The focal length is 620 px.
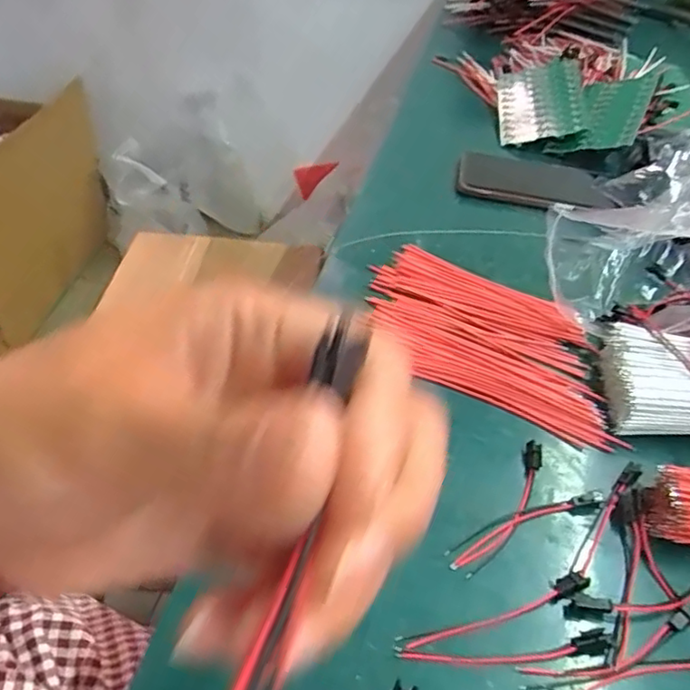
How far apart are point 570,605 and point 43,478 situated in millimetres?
284

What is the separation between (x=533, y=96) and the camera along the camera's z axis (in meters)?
0.70

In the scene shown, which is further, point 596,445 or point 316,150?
point 316,150

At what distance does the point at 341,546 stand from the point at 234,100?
1501mm

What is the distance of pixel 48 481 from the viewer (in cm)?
11.8

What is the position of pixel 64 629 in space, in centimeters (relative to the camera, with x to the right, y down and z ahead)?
(-17.4, 17.7, 38.3)

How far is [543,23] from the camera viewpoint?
822mm

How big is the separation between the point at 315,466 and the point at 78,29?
1.72 metres

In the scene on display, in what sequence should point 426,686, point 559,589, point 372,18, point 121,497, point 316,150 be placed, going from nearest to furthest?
point 121,497, point 426,686, point 559,589, point 372,18, point 316,150

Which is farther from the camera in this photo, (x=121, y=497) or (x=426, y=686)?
(x=426, y=686)

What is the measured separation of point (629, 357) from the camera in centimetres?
39.6

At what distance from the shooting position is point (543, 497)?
1.155 ft

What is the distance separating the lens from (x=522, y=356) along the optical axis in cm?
43.1

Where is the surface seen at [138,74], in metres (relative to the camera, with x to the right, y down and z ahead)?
(-0.501, -0.657, 1.501)

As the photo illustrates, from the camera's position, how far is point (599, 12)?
80.6 cm

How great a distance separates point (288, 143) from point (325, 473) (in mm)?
1460

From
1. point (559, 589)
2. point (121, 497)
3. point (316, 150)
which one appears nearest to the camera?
point (121, 497)

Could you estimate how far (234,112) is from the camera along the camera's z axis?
147.1 cm

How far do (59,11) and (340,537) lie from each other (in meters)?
1.75

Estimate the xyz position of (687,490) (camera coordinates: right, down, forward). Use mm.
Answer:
(184, 78, 331)

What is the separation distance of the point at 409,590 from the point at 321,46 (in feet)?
3.87

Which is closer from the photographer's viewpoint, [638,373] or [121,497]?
[121,497]

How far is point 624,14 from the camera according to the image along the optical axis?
0.80 m
